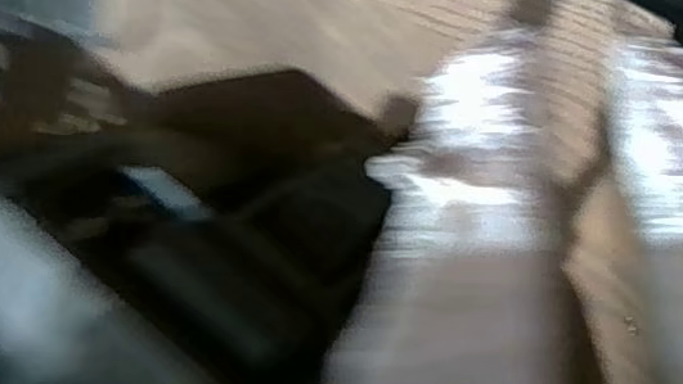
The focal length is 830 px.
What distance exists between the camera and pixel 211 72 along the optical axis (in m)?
0.715

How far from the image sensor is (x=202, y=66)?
71.9 centimetres

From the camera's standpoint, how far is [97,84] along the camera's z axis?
2.642 feet

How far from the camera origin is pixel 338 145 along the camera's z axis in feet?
2.106

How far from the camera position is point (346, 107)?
2.112ft

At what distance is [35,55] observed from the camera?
76.9 cm
